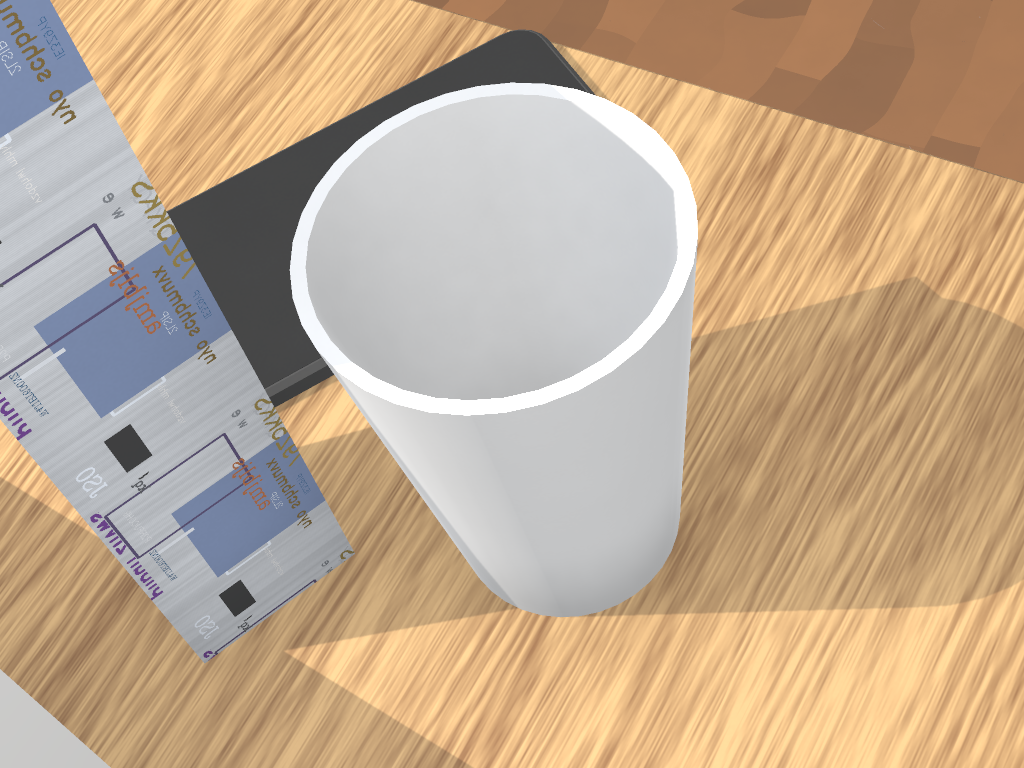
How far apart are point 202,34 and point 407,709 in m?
0.233

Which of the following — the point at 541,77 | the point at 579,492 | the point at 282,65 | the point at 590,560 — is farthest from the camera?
the point at 282,65

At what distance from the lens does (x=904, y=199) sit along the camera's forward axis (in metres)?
0.415

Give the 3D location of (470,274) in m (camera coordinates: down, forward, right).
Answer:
(-0.024, 0.345, -0.009)

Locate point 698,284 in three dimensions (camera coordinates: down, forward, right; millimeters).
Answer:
(-26, 411, 48)

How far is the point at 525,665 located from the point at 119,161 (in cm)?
15.8

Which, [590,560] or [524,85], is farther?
[590,560]

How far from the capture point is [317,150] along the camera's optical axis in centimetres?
44.6

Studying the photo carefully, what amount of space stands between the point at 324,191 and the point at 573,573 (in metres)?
0.099

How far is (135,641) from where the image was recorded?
0.383m

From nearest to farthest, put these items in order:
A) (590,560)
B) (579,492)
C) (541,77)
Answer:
(579,492) < (590,560) < (541,77)

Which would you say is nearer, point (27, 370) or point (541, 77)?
point (27, 370)

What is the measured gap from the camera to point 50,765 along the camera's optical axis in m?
0.292

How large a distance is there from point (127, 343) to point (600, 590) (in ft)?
0.404

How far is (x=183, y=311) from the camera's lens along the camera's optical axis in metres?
0.293

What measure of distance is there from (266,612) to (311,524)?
1.11 inches

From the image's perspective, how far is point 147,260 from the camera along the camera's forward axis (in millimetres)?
279

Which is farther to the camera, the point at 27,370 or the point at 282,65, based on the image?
the point at 282,65

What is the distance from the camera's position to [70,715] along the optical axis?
37.5cm

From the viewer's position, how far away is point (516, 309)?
0.357 metres

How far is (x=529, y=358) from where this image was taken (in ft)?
1.217

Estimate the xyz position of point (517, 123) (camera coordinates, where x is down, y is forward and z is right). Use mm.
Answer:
(-51, 314, 1)
